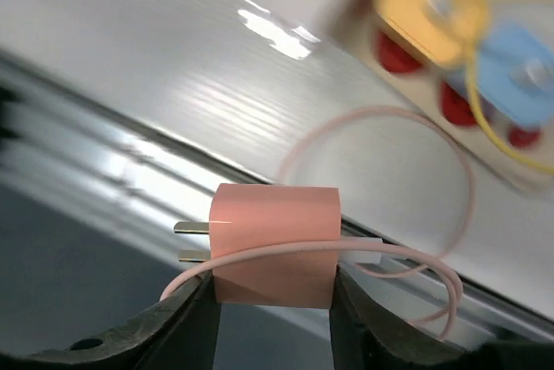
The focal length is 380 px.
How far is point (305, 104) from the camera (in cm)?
25.1
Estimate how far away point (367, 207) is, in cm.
26.8
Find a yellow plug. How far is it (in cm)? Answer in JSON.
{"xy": [433, 27], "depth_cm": 15.7}
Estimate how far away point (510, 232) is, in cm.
25.5
